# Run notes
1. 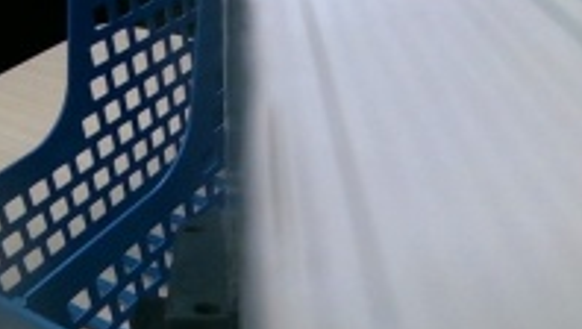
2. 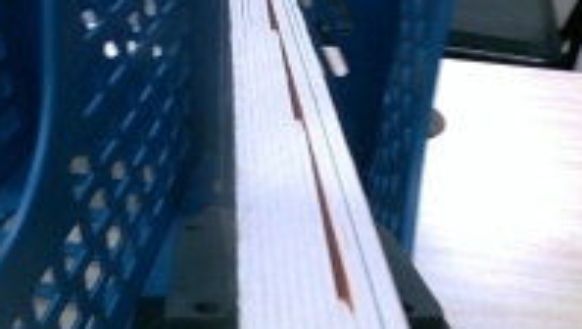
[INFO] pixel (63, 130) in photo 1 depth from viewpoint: 0.343 metres
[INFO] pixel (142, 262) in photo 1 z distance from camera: 0.297 metres
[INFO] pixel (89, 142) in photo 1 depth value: 0.362 metres
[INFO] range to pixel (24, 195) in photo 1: 0.324 metres
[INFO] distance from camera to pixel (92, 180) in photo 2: 0.177 metres
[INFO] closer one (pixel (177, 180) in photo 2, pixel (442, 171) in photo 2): pixel (177, 180) in photo 2
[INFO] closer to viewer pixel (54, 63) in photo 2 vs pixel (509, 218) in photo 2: pixel (54, 63) in photo 2
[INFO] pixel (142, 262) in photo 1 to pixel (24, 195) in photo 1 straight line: 0.081 metres
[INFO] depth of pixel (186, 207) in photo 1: 0.320 metres
